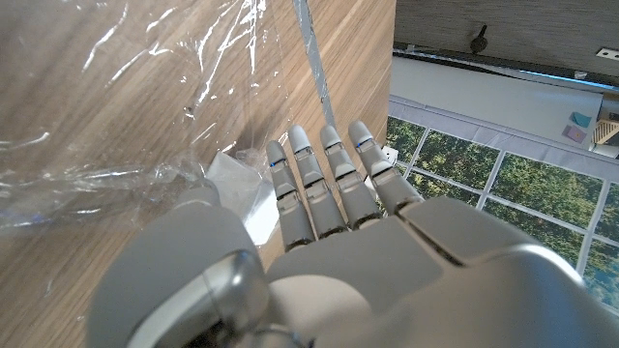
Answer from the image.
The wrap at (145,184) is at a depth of 14 cm.
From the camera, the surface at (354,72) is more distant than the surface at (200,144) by 16 cm.
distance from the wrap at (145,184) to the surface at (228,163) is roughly 6 cm
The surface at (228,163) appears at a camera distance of 18 cm.
